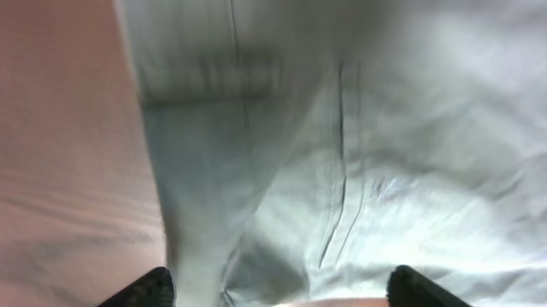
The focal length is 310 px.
<question>Which direction, left or right, aligns the end effector with the cloth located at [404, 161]?
[A] right [B] left</question>
<answer>A</answer>
<question>From the tips of the fingers, how far forward along the approach axis is the cloth?
[A] 11.7cm [B] 20.6cm [C] 36.1cm [D] 63.2cm</question>
<answer>A</answer>
